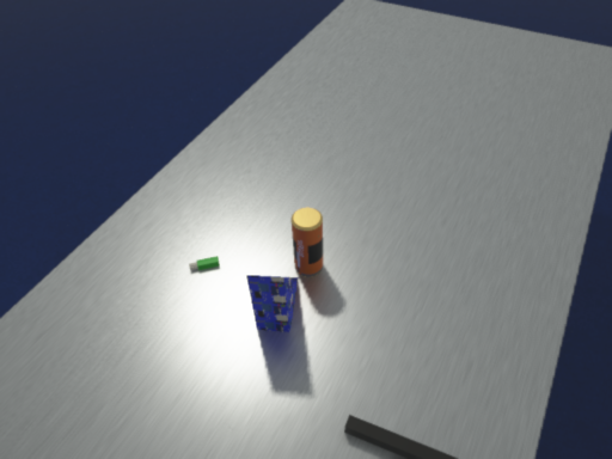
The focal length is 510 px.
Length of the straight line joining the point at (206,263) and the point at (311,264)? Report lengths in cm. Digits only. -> 19.9
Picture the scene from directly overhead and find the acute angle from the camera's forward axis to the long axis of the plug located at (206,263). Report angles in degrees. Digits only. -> 78
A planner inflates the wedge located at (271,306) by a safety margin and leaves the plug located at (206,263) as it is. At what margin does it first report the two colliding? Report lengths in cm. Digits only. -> 9.2
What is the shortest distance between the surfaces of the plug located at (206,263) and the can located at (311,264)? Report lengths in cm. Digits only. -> 14.0
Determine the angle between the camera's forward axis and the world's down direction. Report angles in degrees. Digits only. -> 42
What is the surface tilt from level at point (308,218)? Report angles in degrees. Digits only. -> 0
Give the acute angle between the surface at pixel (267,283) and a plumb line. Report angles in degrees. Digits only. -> 0
